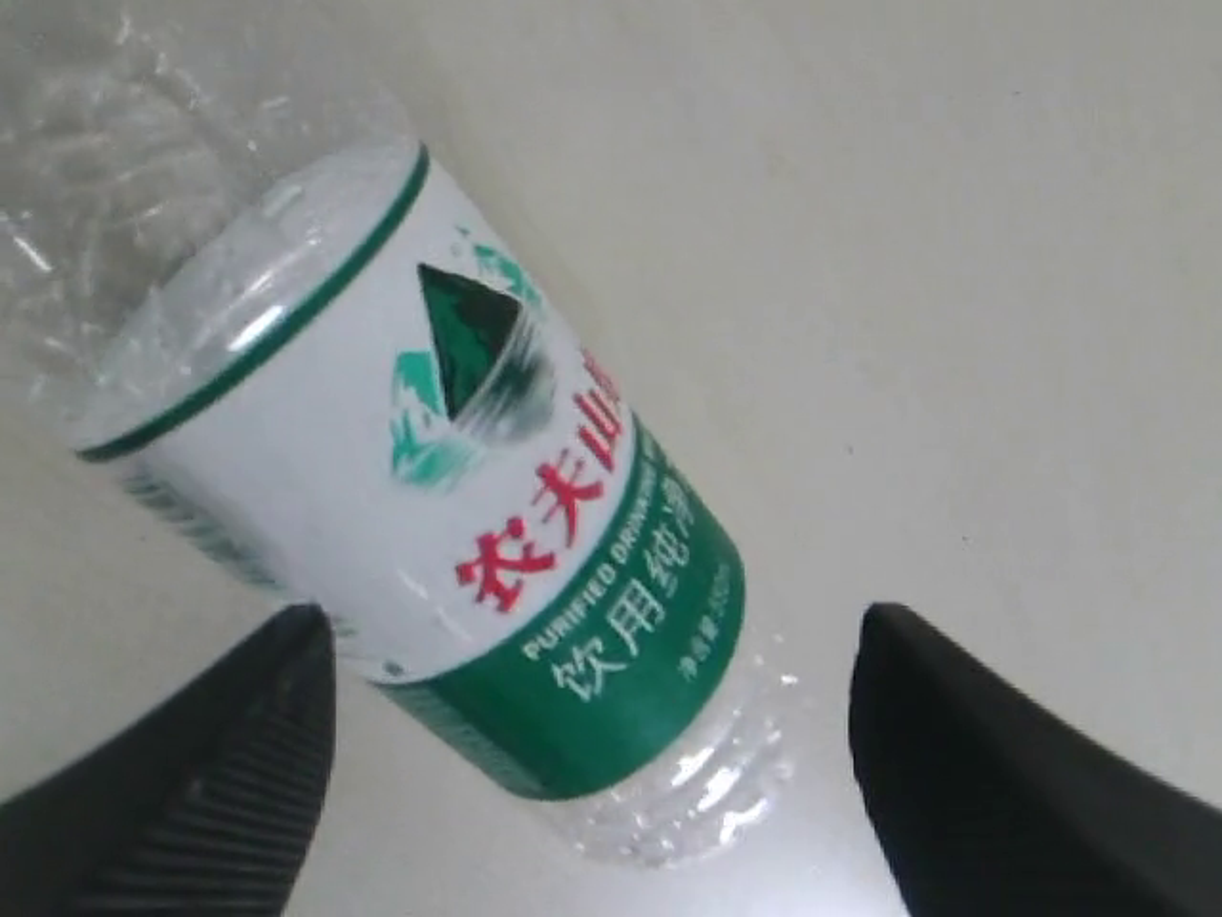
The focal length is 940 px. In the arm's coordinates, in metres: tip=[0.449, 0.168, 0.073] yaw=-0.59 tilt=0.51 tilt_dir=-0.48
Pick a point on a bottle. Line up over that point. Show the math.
Bottle: pixel (264, 316)
Where the gripper would land: (554, 621)
Offset right in the picture: about -0.034 m
Offset up in the picture: about 0.045 m
Picture right, in the arm's axes = (cos(yaw), sin(yaw)) = (cos(-0.59), sin(-0.59)) = (0.831, -0.556)
Picture up, in the arm's axes = (-sin(yaw), cos(yaw)) = (0.556, 0.831)
Move = offset right * picture right + offset up * picture up = -0.034 * (0.831, -0.556) + 0.045 * (0.556, 0.831) = (-0.003, 0.056) m
Target = tip + move = (0.449, 0.168) + (-0.003, 0.056) = (0.446, 0.224) m
Distance to move = sqrt((-0.003)^2 + 0.056^2) = 0.056 m
Lined up to begin with (within 0.02 m)? 0.056 >= 0.02, so no
